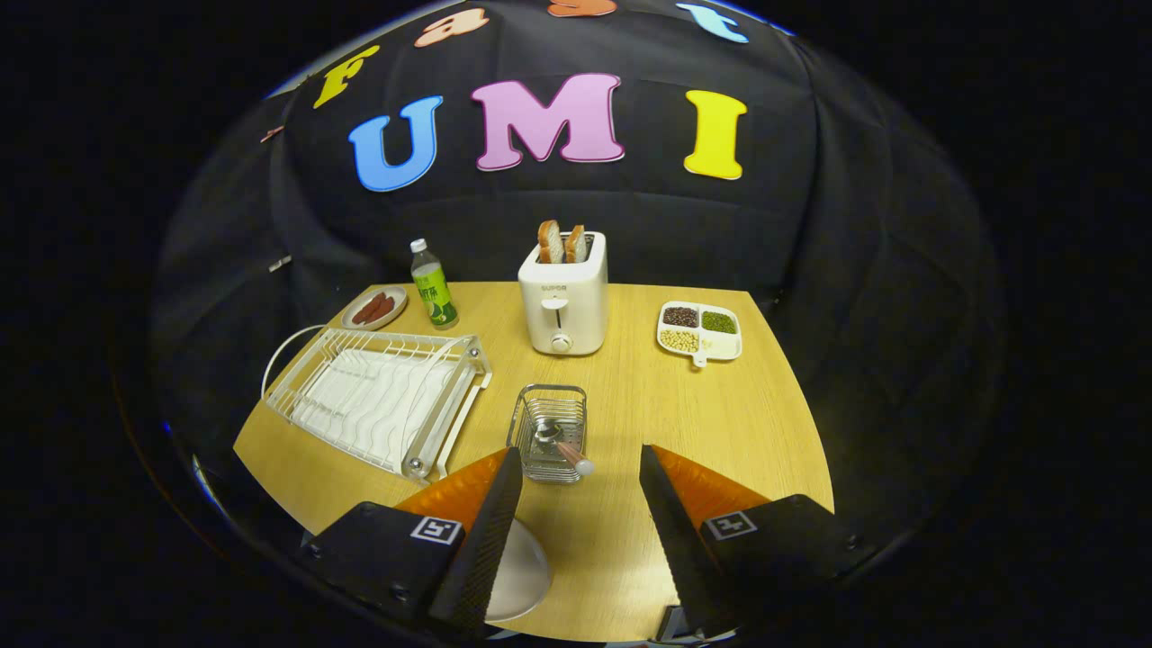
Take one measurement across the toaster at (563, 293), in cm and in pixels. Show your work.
Real size ≈ 12.0 cm
Endpoints: (522, 295), (606, 292)
Size in pixels = sqrt((606 - 522)^2 + (295 - 292)^2) = 84 px
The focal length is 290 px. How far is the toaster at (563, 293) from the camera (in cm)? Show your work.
Distance from the camera = focal length * real size / size in pixels = 290 * 12.0 / 84 = 41.4 cm
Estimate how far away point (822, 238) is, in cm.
56.8
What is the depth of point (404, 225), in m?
0.668
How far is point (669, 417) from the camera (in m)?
0.353
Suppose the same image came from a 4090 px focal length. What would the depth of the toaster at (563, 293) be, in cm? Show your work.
Distance from the camera = focal length * real size / size in pixels = 4090 * 12.0 / 84 = 584.3 cm
